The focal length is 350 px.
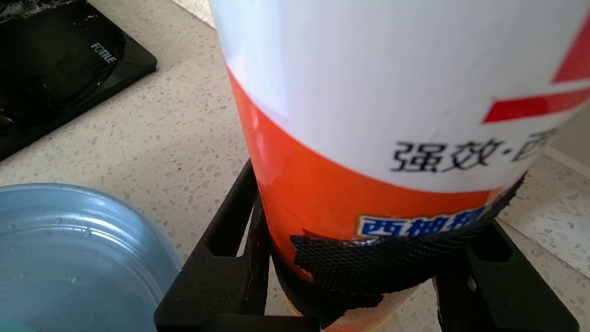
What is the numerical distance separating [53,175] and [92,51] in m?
0.113

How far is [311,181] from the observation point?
0.199 ft

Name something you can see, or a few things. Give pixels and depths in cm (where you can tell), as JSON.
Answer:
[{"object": "black hob", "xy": [50, 74], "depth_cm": 26.5}, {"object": "orange bottle", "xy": [378, 106]}]

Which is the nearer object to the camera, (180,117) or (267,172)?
(267,172)

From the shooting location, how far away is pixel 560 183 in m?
0.165

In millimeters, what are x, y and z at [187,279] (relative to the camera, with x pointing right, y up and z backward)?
(-24, -26, -80)

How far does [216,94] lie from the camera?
24.7 cm

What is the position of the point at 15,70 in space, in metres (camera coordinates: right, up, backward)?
(-0.208, 0.071, -0.270)

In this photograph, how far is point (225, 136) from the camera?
225 mm

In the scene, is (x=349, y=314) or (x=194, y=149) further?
(x=194, y=149)

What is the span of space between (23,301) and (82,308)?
28 mm

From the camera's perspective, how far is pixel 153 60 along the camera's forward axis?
26.7 centimetres

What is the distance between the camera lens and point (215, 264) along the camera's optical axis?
84 millimetres

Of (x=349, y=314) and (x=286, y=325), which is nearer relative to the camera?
(x=286, y=325)

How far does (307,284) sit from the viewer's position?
9.3cm

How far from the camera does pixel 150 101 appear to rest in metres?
0.247

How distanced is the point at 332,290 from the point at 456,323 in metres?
0.032

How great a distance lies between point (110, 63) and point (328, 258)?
0.842ft
